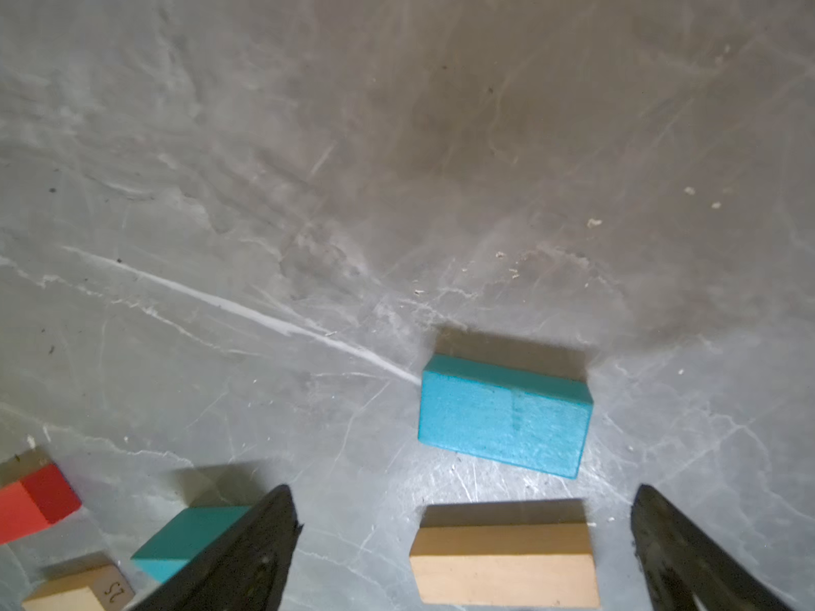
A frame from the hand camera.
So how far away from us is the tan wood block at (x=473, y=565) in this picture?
It's roughly 14.2 cm from the lens.
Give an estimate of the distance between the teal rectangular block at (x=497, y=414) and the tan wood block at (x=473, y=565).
The distance is about 6.7 cm.
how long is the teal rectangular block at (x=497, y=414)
I make the teal rectangular block at (x=497, y=414) about 5.9 cm.
